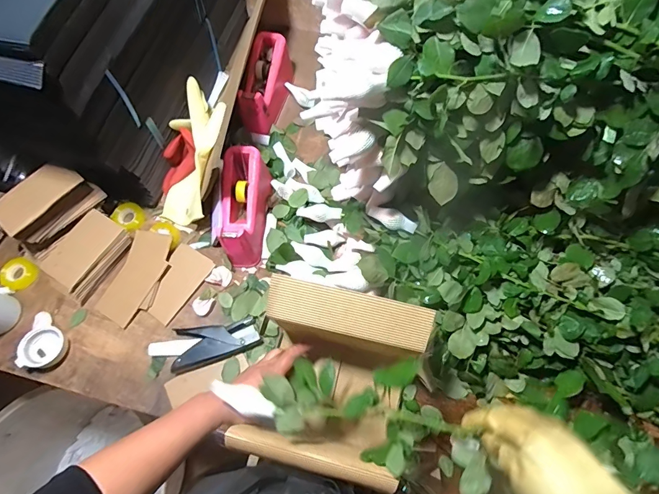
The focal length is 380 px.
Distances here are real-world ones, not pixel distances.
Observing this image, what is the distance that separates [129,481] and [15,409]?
0.944m

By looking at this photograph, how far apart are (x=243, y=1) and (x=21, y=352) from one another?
0.856 m

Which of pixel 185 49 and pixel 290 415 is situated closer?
pixel 290 415

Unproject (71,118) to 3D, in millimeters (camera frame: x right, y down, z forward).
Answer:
(-354, -176, 520)

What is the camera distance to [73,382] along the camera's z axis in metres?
0.654

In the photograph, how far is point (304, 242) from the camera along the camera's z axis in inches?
27.87

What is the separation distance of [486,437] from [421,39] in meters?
0.465

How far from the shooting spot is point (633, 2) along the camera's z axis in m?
0.411

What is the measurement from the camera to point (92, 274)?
691mm

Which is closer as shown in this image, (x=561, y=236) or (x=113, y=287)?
(x=561, y=236)

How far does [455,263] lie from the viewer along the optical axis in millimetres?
614

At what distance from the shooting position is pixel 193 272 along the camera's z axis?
71.0 centimetres

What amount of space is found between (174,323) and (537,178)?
0.658 meters

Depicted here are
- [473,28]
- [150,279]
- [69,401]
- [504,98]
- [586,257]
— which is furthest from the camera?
[69,401]

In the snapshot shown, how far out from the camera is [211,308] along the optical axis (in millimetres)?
688

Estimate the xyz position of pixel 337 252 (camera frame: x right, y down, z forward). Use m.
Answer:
(0.014, 0.010, 0.682)

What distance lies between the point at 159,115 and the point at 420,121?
19.63 inches

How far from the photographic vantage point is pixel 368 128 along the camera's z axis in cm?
47.8

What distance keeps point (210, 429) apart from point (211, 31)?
2.479 feet

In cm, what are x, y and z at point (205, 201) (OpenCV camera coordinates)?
(-23.5, -8.7, 71.6)

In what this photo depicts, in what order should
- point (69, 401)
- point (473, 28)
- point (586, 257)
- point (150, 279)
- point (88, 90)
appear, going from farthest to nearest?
point (69, 401)
point (150, 279)
point (586, 257)
point (88, 90)
point (473, 28)

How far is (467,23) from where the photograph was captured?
416mm

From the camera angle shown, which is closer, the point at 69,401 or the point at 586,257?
the point at 586,257
